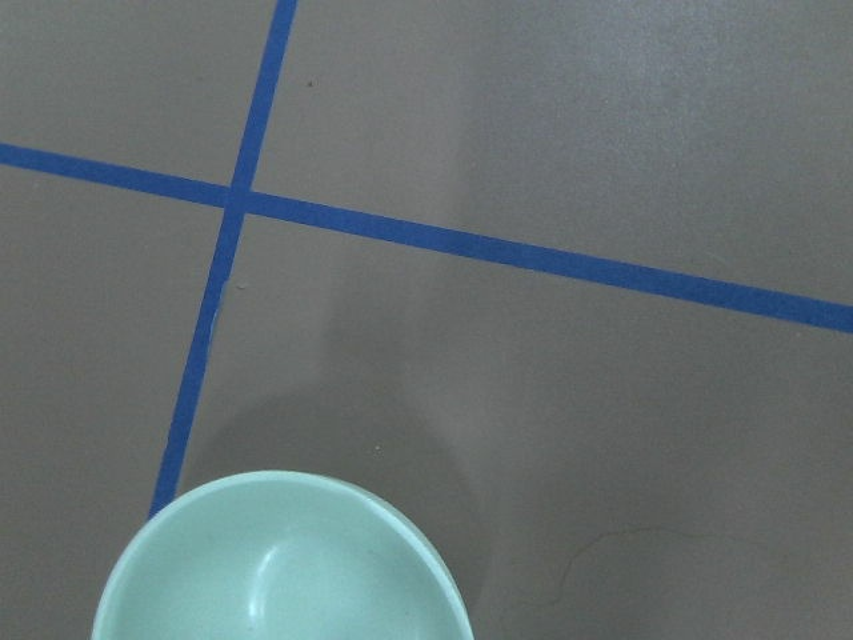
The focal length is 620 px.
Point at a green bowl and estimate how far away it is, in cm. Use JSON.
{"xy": [264, 554], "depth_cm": 25.2}
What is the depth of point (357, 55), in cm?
27.0
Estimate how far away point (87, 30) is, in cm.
29.5
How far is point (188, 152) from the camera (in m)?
0.28
